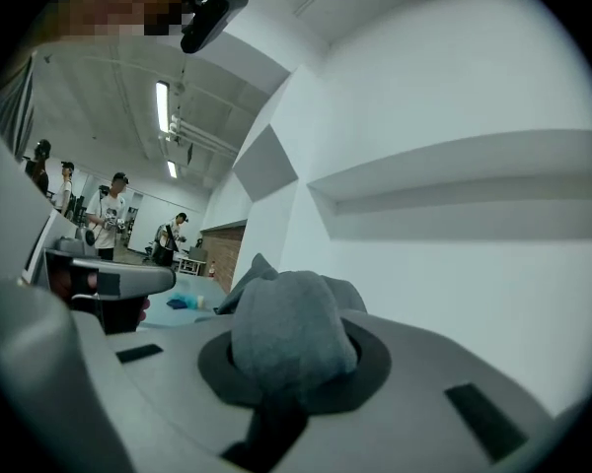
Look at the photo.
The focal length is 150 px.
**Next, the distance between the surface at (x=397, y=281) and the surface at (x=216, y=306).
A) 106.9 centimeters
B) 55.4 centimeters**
A

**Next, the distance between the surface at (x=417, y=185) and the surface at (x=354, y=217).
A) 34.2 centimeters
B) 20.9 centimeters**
B

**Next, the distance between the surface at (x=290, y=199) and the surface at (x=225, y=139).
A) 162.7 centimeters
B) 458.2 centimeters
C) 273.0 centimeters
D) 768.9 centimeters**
C

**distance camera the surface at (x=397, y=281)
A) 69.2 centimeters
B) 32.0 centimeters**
B

